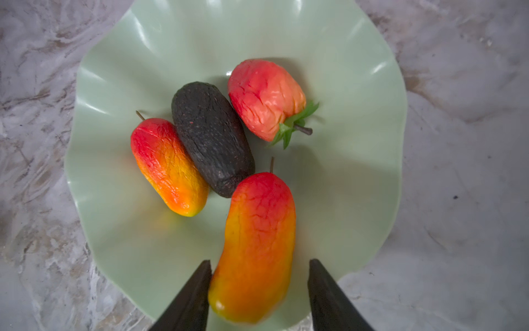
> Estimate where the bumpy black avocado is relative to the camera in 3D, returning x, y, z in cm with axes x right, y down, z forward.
(-3.7, -2.6, 13.1)
